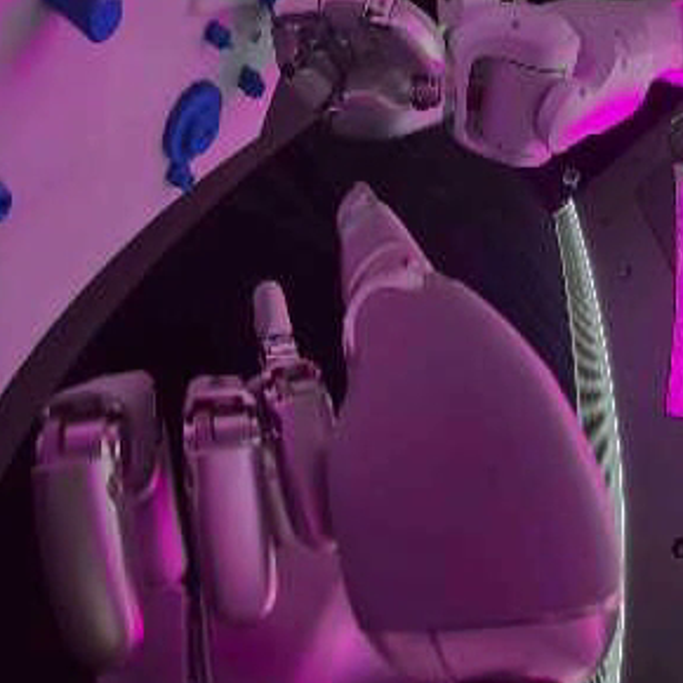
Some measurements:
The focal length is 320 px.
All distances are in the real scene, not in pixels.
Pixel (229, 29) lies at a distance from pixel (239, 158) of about 8.0 inches.
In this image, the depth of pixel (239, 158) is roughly 15.4 inches.
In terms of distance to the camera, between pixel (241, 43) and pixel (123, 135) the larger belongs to pixel (241, 43).
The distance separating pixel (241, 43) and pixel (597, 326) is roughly 79.4 inches.
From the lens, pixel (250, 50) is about 9.3 inches away.
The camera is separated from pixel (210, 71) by 8.3 inches.
